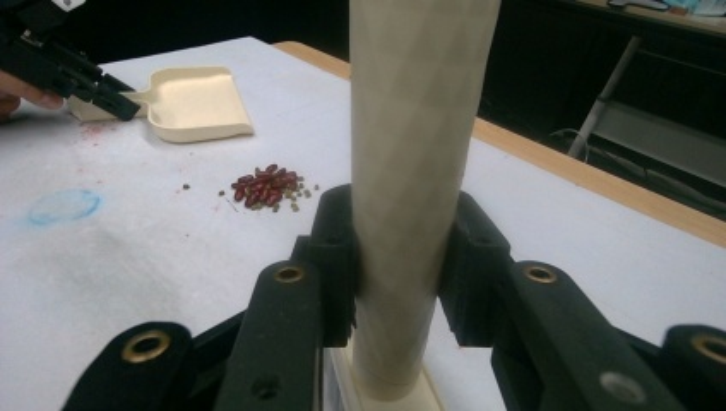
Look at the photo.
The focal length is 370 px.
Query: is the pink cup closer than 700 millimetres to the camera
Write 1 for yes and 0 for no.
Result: not in this picture
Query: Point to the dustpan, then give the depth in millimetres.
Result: (192,103), 457 millimetres
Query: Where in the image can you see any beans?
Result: (267,187)
